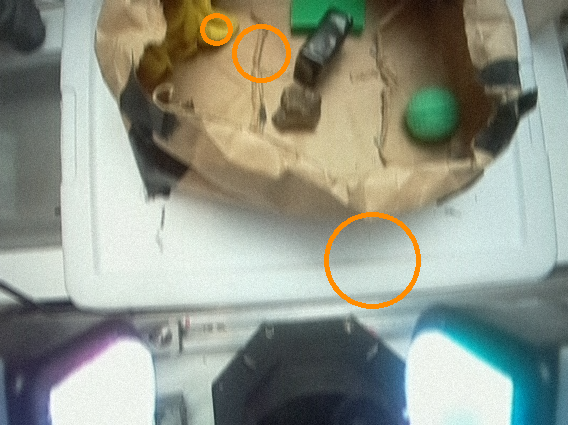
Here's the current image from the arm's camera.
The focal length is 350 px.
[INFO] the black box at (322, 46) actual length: 0.061m
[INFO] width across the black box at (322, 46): 0.023m
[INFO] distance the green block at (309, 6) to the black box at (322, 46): 0.053m
